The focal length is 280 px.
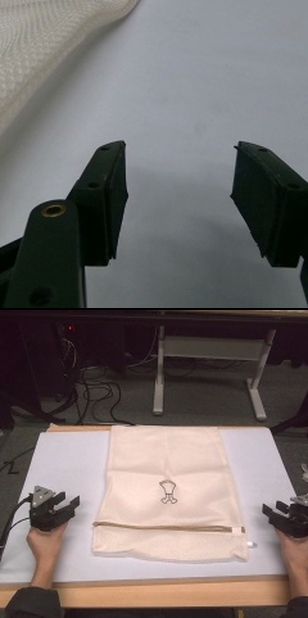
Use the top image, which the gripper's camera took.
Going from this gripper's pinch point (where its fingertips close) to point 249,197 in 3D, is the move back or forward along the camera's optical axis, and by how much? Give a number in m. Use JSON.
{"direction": "back", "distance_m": 0.024}

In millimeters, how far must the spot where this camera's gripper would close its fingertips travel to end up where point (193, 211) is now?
25

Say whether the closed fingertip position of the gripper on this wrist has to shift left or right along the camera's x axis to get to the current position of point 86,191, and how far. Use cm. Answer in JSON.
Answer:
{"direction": "left", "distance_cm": 2.7}

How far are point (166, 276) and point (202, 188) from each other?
0.043m

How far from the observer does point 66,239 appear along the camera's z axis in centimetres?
5.7

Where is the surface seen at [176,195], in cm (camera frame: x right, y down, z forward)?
(1.1, 2.0, 13.1)

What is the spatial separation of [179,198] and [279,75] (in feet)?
0.355

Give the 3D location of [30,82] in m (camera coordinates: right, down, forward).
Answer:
(-0.067, -0.038, 0.150)

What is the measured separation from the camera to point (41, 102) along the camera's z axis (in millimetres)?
177

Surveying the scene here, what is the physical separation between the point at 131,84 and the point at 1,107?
7.8 centimetres

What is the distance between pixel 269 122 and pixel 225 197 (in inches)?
2.13

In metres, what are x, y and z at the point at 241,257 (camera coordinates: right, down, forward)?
(0.035, 0.042, 0.112)

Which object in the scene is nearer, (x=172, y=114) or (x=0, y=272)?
(x=0, y=272)

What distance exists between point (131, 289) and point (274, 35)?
195mm

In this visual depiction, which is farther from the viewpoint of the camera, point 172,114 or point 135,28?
point 135,28

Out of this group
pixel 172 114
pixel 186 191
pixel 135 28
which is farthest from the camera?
pixel 135 28

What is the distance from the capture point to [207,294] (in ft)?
0.343

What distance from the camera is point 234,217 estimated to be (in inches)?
4.80

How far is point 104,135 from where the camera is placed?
0.156 m

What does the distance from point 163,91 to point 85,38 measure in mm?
89

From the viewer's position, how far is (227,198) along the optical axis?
0.419 ft

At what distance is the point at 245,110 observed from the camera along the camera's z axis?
0.522 ft

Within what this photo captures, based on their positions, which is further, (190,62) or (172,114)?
(190,62)

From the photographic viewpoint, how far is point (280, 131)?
0.149 meters

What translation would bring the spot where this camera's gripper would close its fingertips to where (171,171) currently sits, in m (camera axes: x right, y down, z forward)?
(-0.001, 0.002, 0.026)

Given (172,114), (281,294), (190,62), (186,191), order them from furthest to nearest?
(190,62) → (172,114) → (186,191) → (281,294)

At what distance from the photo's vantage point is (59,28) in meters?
0.176
